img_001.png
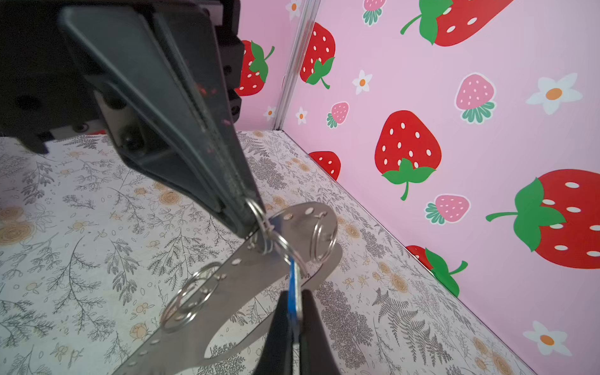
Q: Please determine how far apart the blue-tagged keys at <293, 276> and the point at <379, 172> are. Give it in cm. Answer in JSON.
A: {"value_cm": 60.9}
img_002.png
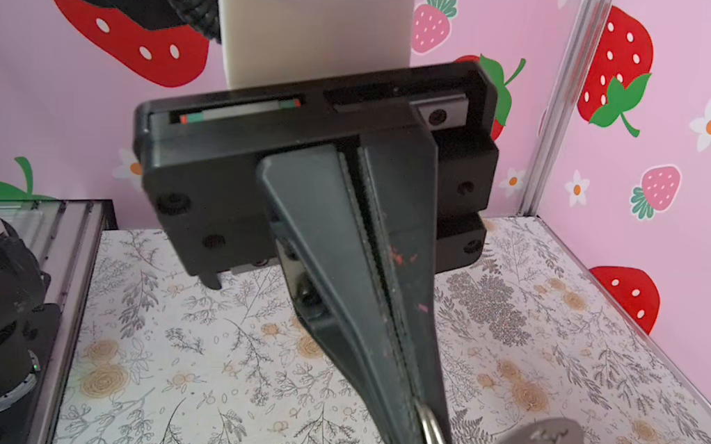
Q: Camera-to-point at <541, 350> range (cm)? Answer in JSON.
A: {"value_cm": 58.9}
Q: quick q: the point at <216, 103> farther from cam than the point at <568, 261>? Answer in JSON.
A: {"value": false}
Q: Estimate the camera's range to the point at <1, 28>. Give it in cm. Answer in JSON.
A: {"value_cm": 64.2}
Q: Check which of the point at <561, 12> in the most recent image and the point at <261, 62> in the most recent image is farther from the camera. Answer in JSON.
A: {"value": "point at <561, 12> in the most recent image"}
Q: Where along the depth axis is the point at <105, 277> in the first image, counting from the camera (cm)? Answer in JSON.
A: {"value_cm": 30.4}
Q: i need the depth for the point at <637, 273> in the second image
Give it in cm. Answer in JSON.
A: {"value_cm": 67.9}
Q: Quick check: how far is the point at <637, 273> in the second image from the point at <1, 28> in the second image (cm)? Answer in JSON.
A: {"value_cm": 89.4}
